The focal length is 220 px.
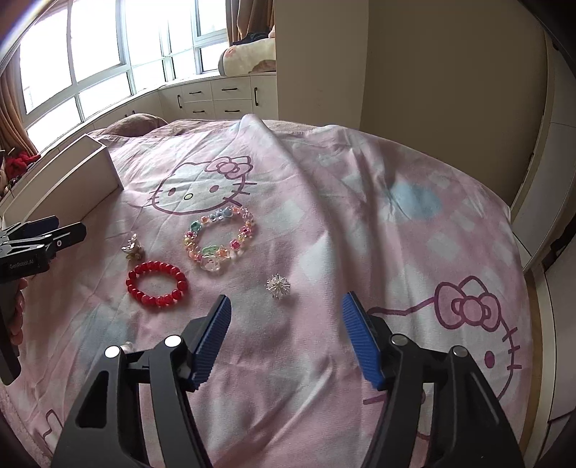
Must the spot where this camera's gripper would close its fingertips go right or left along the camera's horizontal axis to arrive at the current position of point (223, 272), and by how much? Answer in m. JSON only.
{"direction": "left", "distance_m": 0.061}

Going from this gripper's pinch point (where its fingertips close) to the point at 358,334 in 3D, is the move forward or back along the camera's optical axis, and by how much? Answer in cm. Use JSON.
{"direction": "back", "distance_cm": 4.0}

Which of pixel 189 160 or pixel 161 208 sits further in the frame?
pixel 189 160

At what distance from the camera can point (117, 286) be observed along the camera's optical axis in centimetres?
19.5

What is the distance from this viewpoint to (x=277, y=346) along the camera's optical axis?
0.15m

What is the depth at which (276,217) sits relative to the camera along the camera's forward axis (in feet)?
0.76

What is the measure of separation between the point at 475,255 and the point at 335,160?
0.757ft

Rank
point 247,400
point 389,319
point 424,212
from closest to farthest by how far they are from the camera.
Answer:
point 247,400 → point 389,319 → point 424,212

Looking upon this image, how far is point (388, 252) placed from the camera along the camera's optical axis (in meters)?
0.20

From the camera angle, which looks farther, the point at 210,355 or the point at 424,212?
the point at 424,212

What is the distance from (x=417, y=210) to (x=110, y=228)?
0.43 meters

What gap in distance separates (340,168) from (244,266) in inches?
7.59

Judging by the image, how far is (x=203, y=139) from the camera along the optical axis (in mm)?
395

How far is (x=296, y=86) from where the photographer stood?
2.539 ft

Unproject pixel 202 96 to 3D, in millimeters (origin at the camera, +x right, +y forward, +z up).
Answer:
(-655, 1350, 1096)

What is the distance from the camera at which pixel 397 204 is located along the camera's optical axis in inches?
9.79

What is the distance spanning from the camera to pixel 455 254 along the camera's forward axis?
183 millimetres

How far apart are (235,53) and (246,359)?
1.54 metres

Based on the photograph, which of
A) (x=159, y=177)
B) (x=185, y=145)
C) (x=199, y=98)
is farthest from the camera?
(x=199, y=98)

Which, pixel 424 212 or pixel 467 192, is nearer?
pixel 424 212

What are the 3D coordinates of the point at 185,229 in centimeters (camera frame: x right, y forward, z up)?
(-11.8, 23.6, 1.2)

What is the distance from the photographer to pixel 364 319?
0.291 ft

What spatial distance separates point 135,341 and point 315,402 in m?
0.17

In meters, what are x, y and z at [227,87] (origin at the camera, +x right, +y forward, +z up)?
(-0.418, 1.226, 1.048)

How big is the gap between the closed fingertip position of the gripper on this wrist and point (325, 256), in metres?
0.06

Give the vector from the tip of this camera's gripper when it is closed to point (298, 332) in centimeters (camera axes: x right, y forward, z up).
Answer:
(0.7, 2.8, -3.3)

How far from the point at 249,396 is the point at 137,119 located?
79.9 cm
